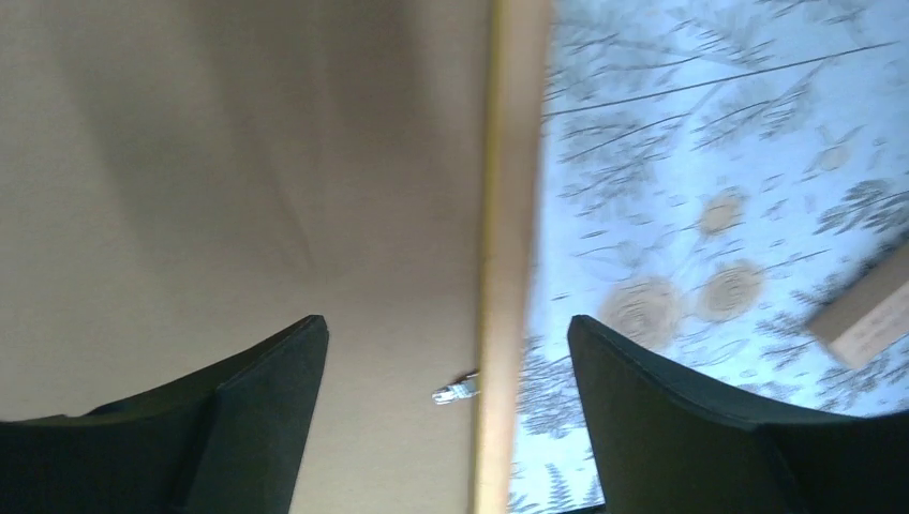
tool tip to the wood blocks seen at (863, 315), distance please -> roughly 18.1 cm
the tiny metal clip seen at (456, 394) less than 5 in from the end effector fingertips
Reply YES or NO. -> YES
